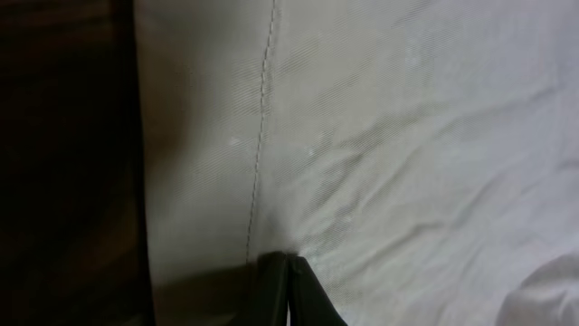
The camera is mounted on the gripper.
- deeper of the beige cloth seen at (408,136) and the spot at pixel (71,244): beige cloth seen at (408,136)
- the spot at pixel (99,66) depth (cm): 6.2
- distance camera to the spot at pixel (138,195) (cm): 7.3
